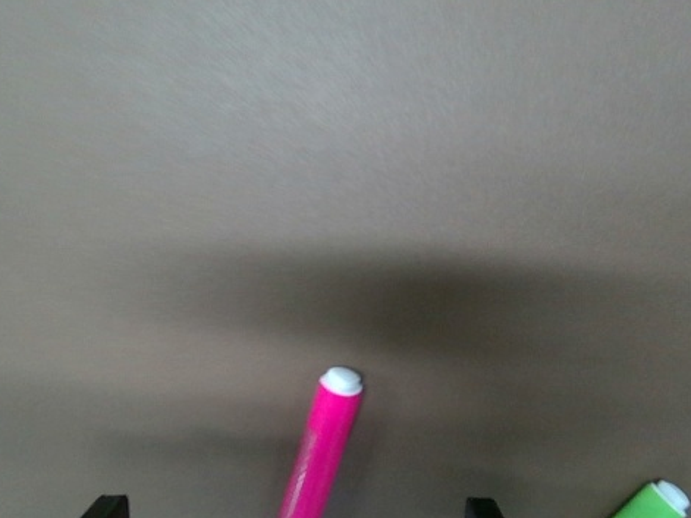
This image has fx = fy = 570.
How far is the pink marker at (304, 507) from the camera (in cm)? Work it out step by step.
True size: about 1.6 cm
Edge pixels: (283, 500), (322, 513)
Size in pixels = sqrt((322 - 283)^2 + (513 - 500)^2) = 41 px
Depth = focal length * true size / size in pixels = 570 * 1.6 / 41 = 22.2 cm
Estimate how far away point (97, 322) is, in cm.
20.9
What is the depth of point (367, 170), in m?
0.193
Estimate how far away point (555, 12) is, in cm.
17.9
